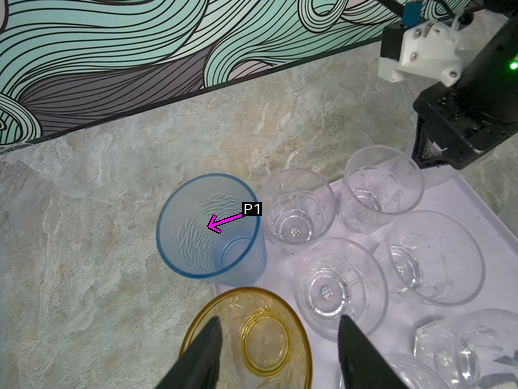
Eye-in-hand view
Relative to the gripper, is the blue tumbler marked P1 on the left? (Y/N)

Y

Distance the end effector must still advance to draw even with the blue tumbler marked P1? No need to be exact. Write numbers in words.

fifteen centimetres

